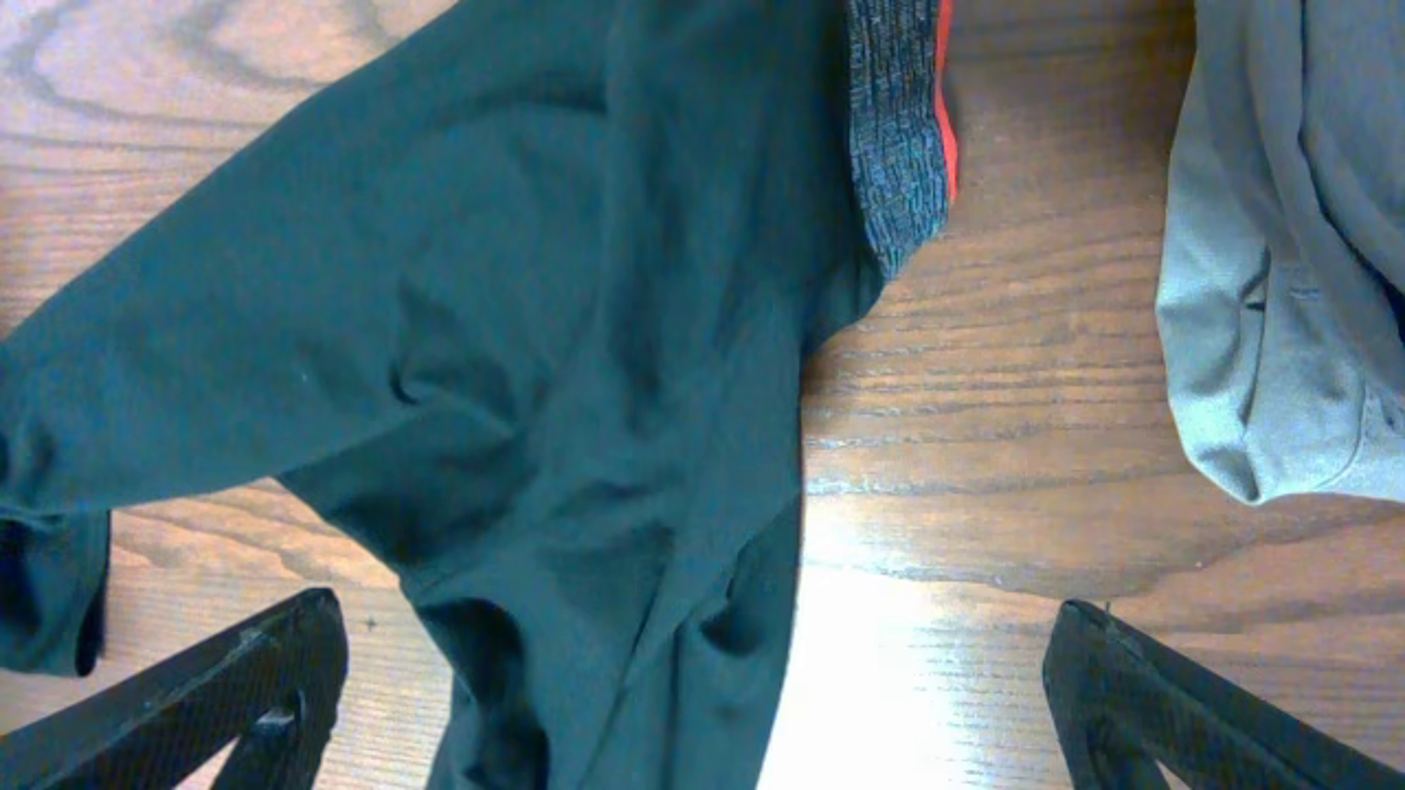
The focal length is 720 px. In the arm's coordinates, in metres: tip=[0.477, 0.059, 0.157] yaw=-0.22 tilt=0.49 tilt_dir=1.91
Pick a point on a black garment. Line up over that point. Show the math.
Black garment: pixel (470, 314)
Going straight down, the gripper lands at: (822, 481)
Error right in the image ≈ -0.138 m
Error up in the image ≈ 0.060 m
Image right, in the arm's axes = (cos(yaw), sin(yaw)) = (cos(-0.22), sin(-0.22)) = (0.976, -0.218)
Image up, in the arm's axes = (-sin(yaw), cos(yaw)) = (0.218, 0.976)
Move = error right × image right + error up × image up = -0.138 × (0.976, -0.218) + 0.060 × (0.218, 0.976) = (-0.122, 0.089) m
New position = tip + move = (0.477, 0.059) + (-0.122, 0.089) = (0.355, 0.148) m
Length of the move = √((-0.122)² + 0.089²) = 0.151 m
Lined up before moving (within 0.02 m)? 0.151 ≥ 0.02, so no
